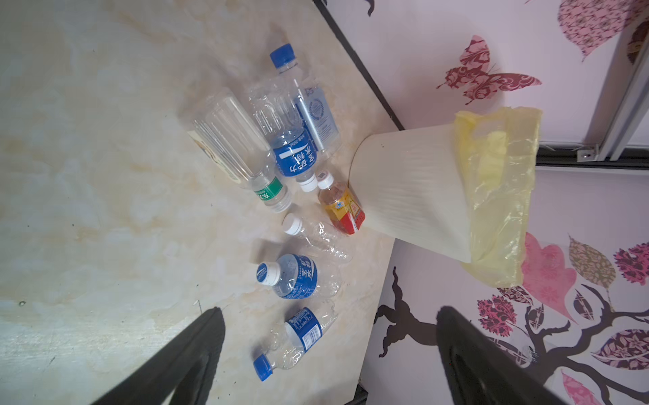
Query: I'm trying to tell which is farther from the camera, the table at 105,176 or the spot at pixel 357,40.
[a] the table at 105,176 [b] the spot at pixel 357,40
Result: b
